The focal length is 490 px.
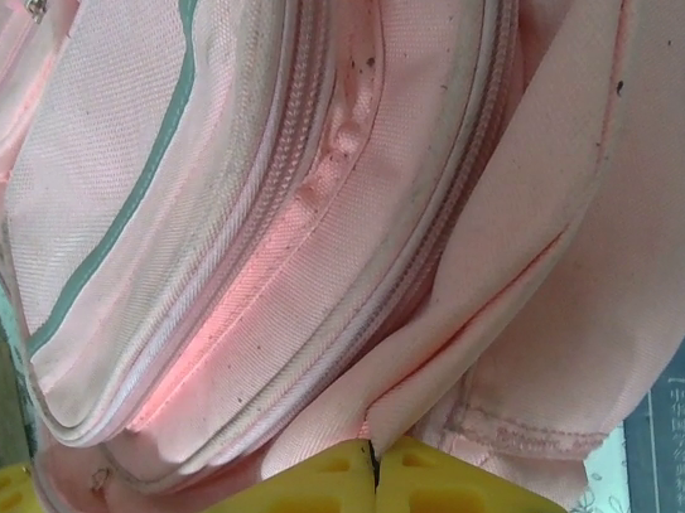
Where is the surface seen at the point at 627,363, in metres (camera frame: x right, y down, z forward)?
(0.067, 0.025, 0.111)

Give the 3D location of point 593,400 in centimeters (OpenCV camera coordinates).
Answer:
(5.8, 3.3, 11.0)

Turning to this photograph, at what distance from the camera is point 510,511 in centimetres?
6.2

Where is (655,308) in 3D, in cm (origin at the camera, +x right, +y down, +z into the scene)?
(7.4, 1.2, 11.1)

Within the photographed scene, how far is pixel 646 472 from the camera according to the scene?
16.8cm

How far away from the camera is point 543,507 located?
2.47 inches

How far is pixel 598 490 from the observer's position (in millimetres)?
180

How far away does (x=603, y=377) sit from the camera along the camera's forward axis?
0.363 feet

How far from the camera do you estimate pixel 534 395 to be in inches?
4.32

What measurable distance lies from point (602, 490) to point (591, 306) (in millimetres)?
112

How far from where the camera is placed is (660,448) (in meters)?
0.165

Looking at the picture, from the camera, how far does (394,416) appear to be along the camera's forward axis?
0.287ft

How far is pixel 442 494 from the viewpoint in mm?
70
